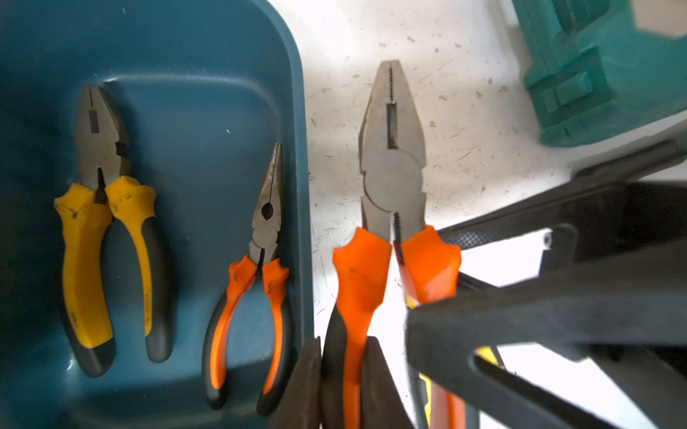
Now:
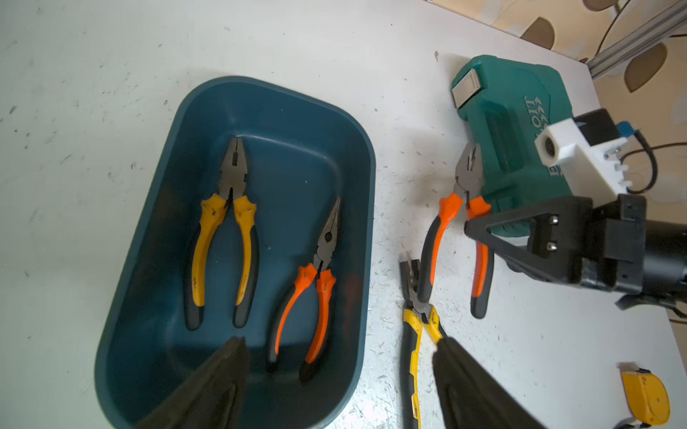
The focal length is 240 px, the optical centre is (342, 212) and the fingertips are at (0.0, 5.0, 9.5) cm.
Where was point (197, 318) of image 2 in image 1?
[96, 362]
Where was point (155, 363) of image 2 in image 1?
[55, 426]
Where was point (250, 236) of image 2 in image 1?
[144, 235]
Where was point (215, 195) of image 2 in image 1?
[76, 185]
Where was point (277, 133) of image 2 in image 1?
[163, 63]
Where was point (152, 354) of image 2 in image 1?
[48, 418]
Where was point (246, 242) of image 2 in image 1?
[139, 246]
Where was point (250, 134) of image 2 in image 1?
[123, 75]
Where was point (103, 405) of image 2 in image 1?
out of view
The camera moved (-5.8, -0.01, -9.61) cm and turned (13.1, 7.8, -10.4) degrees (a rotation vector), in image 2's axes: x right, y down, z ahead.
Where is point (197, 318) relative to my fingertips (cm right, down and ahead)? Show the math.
In image 1: (96, 362)
Lens distortion: small
Corrected for the turn = (96, 362) rotated by (-13.1, -7.8, 10.4) degrees = (-88, 422)
Shift in x = -88 - 197 = -285 px
Pixels from centre = -88 - 342 = -430 px
Depth = (focal length * move right - pixels from centre * move ahead) / shift = (240 * (-5.8) - (-430) * (-9.61)) / (-285) = (-1392 - 4132.3) / (-285) = -5524.3 / (-285) = 19.4 cm
Right of the camera ~ -11.7 cm
Down from the camera ~ 8.0 cm
From the fingertips = (right, down, depth) - fingertips = (-11.7, 8.0, 19.4) - (0.0, 5.0, 9.5) = (-11.7, 3.0, 9.9) cm
Between the fingers? no
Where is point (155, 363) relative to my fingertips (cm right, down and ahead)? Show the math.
In image 1: (55, 426)
Lens distortion: small
Corrected for the turn = (55, 426) rotated by (-13.1, -7.8, 10.4) degrees = (-227, 536)
Shift in x = -227 - 155 = -382 px
Pixels from centre = -227 - 342 = -569 px
Depth = (focal length * move right - pixels from centre * move ahead) / shift = (240 * (-5.8) - (-569) * (-9.61)) / (-382) = (-1392 - 5468.09) / (-382) = -6860.09 / (-382) = 18.0 cm
Right of the camera ~ -14.1 cm
Down from the camera ~ 10.6 cm
From the fingertips = (right, down, depth) - fingertips = (-14.1, 10.6, 18.0) - (0.0, 5.0, 9.5) = (-14.1, 5.6, 8.5) cm
Between the fingers? no
